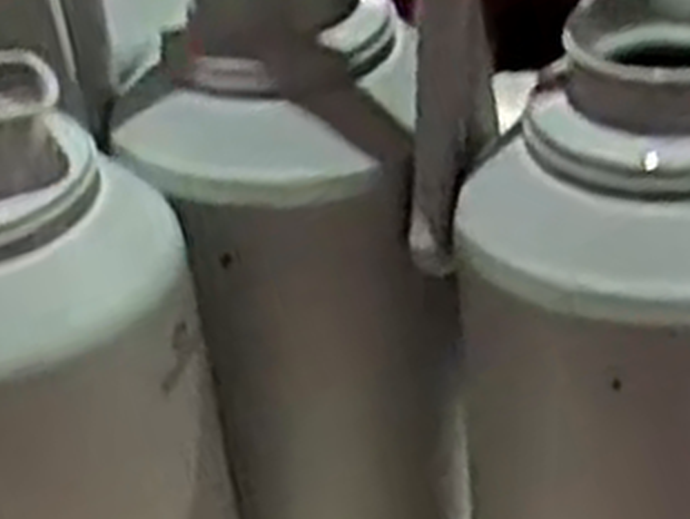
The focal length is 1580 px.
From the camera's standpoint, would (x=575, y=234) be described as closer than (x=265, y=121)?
Yes

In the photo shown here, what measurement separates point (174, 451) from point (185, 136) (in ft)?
0.442

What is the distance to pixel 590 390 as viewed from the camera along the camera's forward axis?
61.6 centimetres

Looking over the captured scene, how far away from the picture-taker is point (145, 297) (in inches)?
23.98

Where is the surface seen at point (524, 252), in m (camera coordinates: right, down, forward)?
(0.068, -0.002, 0.604)

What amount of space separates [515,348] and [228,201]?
13.2cm

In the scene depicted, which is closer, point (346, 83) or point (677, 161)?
point (677, 161)

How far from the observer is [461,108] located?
634mm

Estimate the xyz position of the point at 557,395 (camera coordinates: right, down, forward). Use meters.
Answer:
(0.084, 0.054, 0.625)

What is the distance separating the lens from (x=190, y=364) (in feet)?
2.040

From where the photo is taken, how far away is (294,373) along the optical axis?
713 mm

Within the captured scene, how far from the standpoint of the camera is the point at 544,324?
0.611m

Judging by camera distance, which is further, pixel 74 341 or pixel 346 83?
pixel 346 83

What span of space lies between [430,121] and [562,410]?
0.127 metres

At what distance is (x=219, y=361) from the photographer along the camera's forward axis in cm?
69.6

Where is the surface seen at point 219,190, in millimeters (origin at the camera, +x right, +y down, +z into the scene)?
(-52, -28, 651)

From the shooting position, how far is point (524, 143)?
0.605 metres

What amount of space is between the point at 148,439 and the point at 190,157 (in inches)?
4.98

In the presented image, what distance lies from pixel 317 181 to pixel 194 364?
0.092 metres

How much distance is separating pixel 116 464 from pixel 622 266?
20.8 centimetres

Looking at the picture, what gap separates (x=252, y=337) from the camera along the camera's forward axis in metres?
0.695
